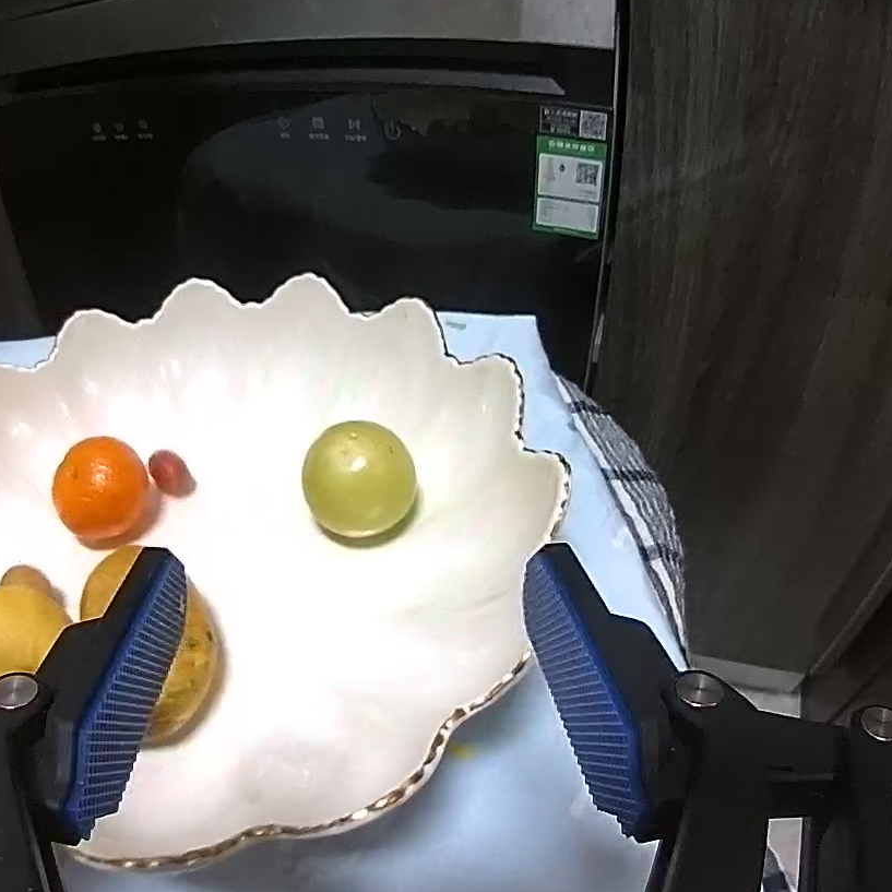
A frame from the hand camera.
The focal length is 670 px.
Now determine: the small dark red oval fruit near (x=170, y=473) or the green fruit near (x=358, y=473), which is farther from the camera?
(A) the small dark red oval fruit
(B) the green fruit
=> A
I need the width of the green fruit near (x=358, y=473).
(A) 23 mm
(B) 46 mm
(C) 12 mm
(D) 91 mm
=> B
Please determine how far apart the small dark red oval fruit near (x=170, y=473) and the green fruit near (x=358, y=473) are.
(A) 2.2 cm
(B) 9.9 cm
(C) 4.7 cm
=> B
